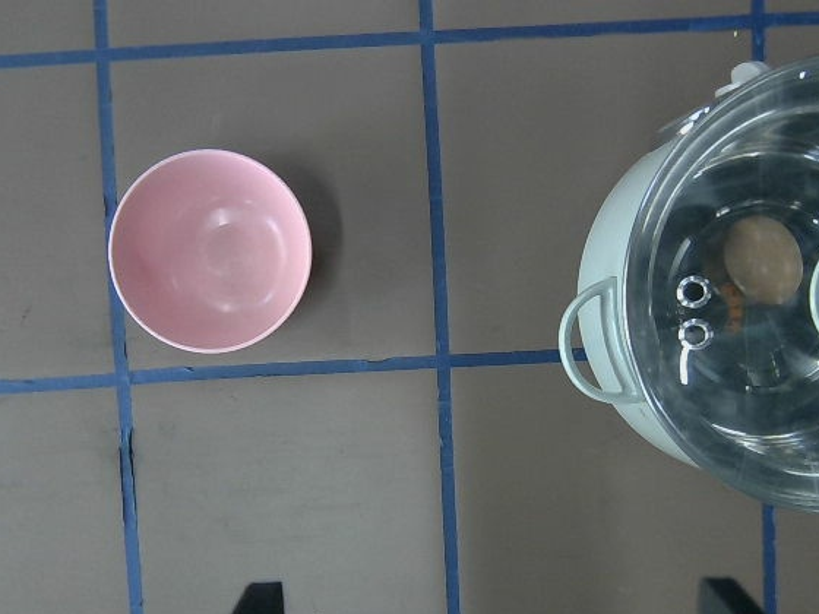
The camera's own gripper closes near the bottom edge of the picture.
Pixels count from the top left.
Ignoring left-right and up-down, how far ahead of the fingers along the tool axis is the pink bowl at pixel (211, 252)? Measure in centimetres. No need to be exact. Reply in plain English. Only counting the approach direction, the pink bowl at pixel (211, 252) is forward of the fingertip plane by 35cm.
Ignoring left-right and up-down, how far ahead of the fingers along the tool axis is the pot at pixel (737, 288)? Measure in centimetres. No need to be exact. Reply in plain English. Only counting the approach direction, the pot at pixel (737, 288) is forward of the fingertip plane by 28cm.
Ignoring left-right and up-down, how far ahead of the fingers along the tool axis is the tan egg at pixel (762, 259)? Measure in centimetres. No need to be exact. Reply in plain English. Only counting the approach direction, the tan egg at pixel (762, 259) is forward of the fingertip plane by 27cm.
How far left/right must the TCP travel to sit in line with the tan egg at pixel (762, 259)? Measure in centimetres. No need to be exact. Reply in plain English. The side offset from the fingertips to the tan egg at pixel (762, 259) works out to 19cm right.
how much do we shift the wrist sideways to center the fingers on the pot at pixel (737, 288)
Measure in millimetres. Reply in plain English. Lining my fingers up with the pot at pixel (737, 288) takes a sideways move of 183mm right.
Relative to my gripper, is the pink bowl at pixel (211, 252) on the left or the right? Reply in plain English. To line up with the pink bowl at pixel (211, 252), the gripper must shift left.
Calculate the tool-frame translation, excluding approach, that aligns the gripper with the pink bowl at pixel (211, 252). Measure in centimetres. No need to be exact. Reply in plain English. The in-plane displacement from the gripper axis to the pink bowl at pixel (211, 252) amounts to 18cm left and 10cm up.
